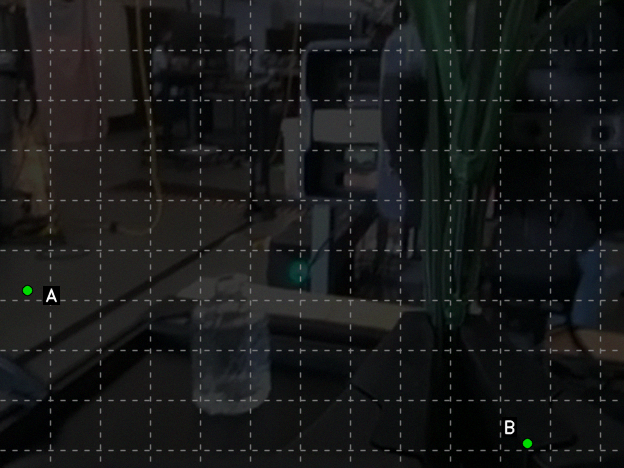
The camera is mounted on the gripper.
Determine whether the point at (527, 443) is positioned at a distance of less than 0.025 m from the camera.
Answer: No.
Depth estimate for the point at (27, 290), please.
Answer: 2.94 m.
